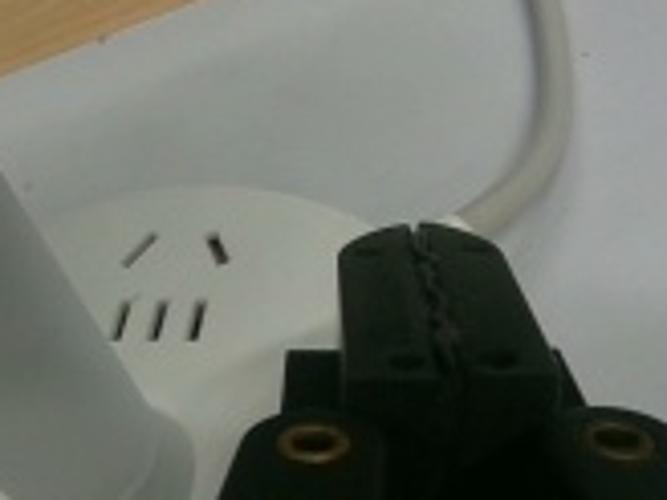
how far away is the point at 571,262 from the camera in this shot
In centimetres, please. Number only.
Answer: 17.1
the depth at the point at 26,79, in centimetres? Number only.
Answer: 23.8
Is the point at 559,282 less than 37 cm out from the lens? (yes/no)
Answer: yes
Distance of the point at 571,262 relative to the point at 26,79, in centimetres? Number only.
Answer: 15.3
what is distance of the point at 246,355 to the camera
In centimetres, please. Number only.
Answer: 13.4
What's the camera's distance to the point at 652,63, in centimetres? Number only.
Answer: 20.3
